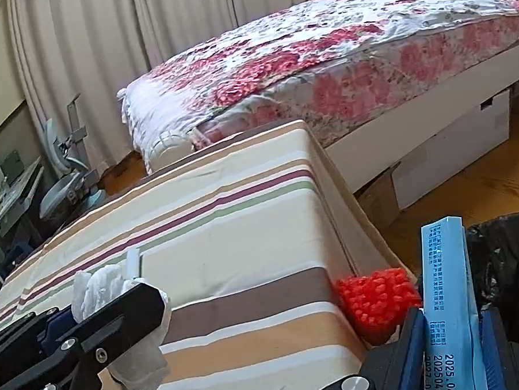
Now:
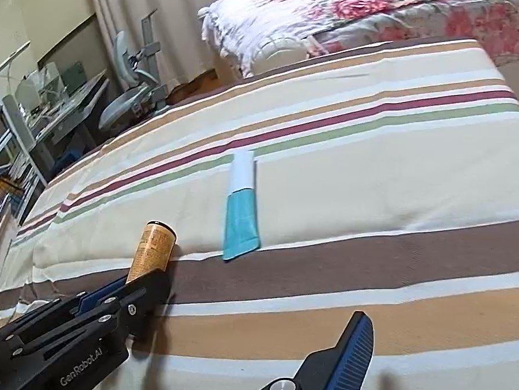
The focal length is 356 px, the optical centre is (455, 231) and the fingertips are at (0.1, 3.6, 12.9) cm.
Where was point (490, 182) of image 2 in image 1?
[268, 253]
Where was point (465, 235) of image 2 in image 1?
[246, 294]
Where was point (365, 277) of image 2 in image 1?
[190, 330]
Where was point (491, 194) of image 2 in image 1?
[270, 261]
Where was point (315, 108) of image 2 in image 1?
[178, 207]
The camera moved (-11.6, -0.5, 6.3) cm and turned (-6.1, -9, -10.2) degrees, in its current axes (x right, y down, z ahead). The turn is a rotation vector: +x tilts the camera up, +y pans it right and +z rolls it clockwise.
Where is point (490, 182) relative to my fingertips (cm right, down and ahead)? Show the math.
Same point in image 1: (268, 253)
Lens distortion: too large to triangulate
Depth ≈ 18.8 cm
Right of the camera = (x - centre x) × depth / focal length = (490 - 455) × 18.8 / 356 = 1.8 cm
Down from the camera = (y - centre y) × depth / focal length = (182 - 231) × 18.8 / 356 = -2.6 cm
From the fingertips = (right, down, depth) - fingertips = (1.8, -2.6, 18.8) - (0.1, 3.6, 12.9) = (1.7, -6.2, 5.9) cm
Between the fingers? no
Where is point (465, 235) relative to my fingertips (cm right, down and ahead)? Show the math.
Same point in image 1: (246, 294)
Lens distortion: too large to triangulate
Depth ≈ 16.6 cm
Right of the camera = (x - centre x) × depth / focal length = (465 - 455) × 16.6 / 356 = 0.5 cm
Down from the camera = (y - centre y) × depth / focal length = (235 - 231) × 16.6 / 356 = 0.2 cm
From the fingertips = (right, down, depth) - fingertips = (0.5, 0.2, 16.6) - (0.1, 3.6, 12.9) = (0.4, -3.4, 3.7) cm
Between the fingers? no
